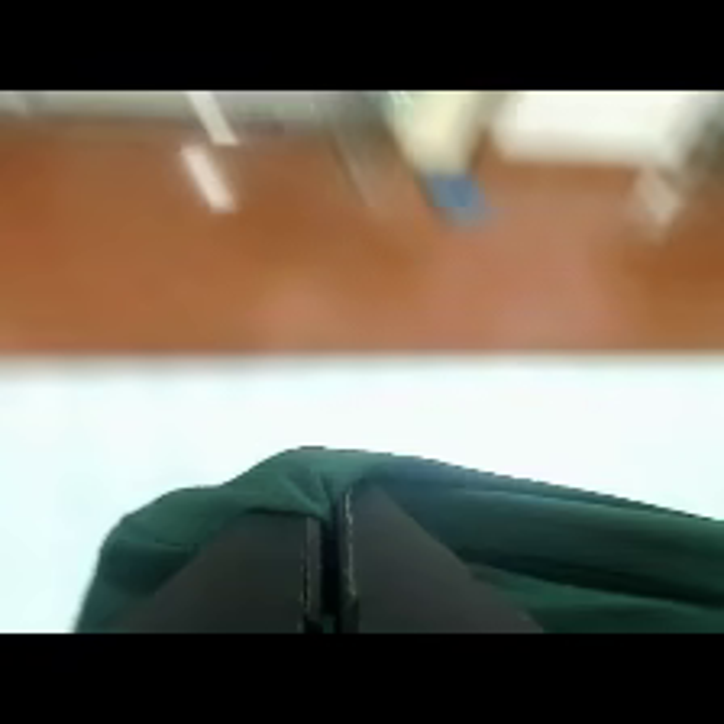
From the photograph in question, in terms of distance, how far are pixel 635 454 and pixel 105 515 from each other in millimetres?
564

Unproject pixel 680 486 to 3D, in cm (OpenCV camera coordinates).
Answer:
(37.0, 12.1, 83.8)

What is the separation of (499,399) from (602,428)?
0.12 metres

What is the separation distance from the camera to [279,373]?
822mm

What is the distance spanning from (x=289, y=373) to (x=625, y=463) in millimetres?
377

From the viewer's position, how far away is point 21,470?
665mm

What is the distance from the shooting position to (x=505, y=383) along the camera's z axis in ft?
2.91

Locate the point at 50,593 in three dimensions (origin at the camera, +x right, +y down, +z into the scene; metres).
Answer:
(-0.220, 0.167, 0.594)

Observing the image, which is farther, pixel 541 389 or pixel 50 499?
pixel 541 389

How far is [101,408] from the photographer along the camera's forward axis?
2.400 ft

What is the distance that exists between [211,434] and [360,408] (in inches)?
6.41

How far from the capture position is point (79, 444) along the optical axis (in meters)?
0.70

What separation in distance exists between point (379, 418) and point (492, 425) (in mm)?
129

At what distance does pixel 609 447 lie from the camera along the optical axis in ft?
2.80

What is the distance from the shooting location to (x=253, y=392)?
795mm

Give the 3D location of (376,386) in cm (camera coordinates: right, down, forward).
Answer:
(4.3, 1.3, 84.6)

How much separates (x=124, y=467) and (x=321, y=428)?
19.8 cm

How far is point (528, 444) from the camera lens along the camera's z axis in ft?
2.72

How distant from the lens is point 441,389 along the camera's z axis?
2.844 ft
